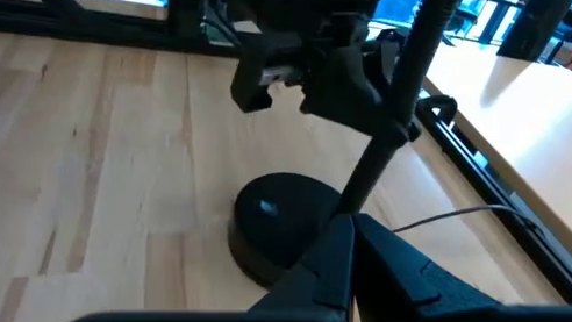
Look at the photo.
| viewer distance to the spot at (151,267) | 31 cm |
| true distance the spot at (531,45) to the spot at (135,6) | 123 cm |
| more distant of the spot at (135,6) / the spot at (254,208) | the spot at (135,6) |
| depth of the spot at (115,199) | 36 cm |
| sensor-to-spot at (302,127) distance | 52 cm |
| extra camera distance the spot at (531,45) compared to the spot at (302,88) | 96 cm |
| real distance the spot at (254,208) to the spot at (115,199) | 13 cm |
